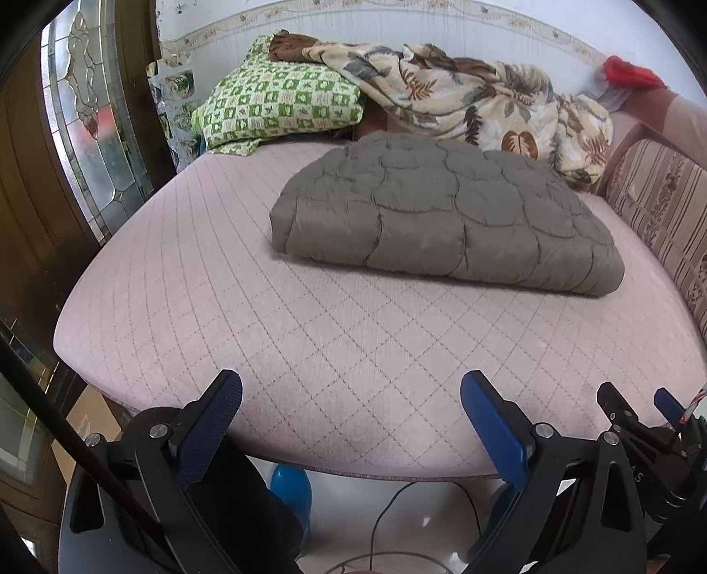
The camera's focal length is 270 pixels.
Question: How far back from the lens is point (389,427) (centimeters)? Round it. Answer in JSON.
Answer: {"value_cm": 22}

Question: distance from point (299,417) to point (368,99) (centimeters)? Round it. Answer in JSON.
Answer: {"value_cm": 75}

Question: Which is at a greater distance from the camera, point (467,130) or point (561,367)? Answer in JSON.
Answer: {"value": "point (467,130)"}

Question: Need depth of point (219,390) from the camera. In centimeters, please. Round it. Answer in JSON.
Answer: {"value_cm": 9}

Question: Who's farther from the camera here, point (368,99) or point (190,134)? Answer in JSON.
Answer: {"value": "point (190,134)"}

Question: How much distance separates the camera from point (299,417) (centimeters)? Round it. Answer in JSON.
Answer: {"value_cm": 22}

